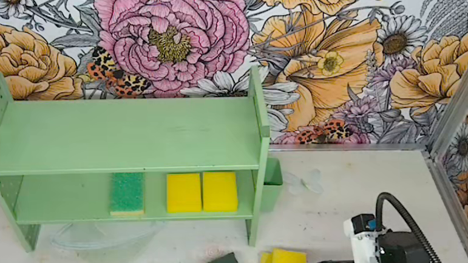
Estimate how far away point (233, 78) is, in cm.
112.2
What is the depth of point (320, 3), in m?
0.984
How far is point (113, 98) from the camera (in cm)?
117.2
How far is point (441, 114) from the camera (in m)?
1.217
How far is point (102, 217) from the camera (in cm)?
94.1
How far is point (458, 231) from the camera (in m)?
1.100
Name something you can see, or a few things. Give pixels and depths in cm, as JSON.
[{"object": "yellow sponge on shelf", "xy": [220, 188], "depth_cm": 95.6}, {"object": "small yellow sponge", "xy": [183, 190], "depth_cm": 95.1}, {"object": "green metal shelf unit", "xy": [40, 176], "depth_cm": 101.3}]
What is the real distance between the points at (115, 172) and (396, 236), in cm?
57.9
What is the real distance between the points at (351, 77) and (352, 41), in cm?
9.6
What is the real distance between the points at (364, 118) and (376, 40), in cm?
23.6
